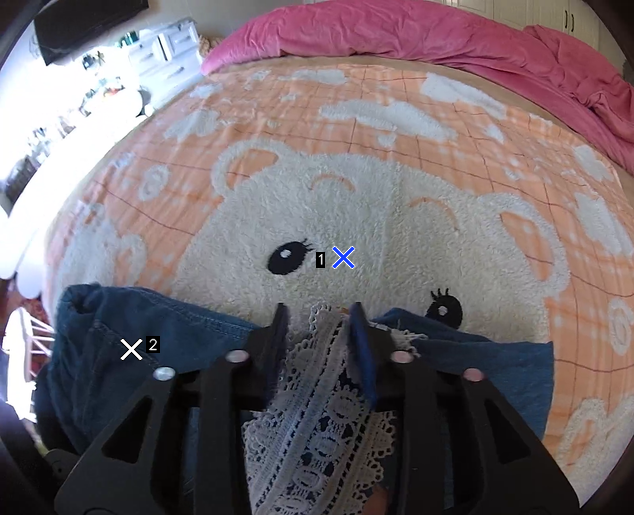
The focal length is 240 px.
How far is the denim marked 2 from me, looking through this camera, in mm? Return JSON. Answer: {"estimate_mm": 118}
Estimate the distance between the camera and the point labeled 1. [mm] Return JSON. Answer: {"estimate_mm": 170}
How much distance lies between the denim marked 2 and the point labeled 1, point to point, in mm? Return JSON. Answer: {"estimate_mm": 163}
